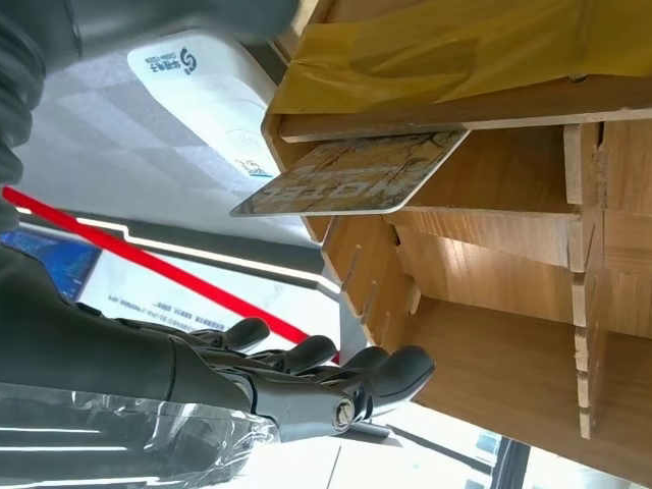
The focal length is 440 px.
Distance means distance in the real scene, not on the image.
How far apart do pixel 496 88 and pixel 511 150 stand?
2.6 centimetres

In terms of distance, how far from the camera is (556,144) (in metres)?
0.129

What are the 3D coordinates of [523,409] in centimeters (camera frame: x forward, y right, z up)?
(21.2, 9.5, -7.9)

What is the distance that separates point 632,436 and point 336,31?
0.205 metres

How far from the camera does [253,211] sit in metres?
0.122

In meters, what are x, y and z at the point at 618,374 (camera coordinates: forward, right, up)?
(0.198, 0.131, -0.058)

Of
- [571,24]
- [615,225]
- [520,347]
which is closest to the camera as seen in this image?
[571,24]

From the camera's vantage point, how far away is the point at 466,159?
143 mm

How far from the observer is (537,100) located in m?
0.109

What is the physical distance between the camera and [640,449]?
0.183 meters

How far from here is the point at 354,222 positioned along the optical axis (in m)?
0.214

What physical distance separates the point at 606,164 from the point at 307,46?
0.362 feet

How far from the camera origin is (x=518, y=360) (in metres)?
0.223

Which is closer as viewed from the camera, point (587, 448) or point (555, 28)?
point (555, 28)

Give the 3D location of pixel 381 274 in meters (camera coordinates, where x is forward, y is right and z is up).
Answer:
(0.237, 0.030, -0.016)

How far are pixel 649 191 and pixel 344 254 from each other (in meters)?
0.121

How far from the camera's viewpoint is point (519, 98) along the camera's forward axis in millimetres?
112

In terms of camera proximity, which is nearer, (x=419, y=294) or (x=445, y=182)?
(x=445, y=182)

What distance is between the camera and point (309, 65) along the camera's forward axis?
163 millimetres

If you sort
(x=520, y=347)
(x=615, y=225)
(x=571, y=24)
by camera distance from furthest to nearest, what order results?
1. (x=520, y=347)
2. (x=615, y=225)
3. (x=571, y=24)

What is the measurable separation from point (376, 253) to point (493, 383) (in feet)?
0.292

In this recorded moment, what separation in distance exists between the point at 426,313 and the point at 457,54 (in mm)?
164

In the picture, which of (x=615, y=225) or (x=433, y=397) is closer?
(x=615, y=225)
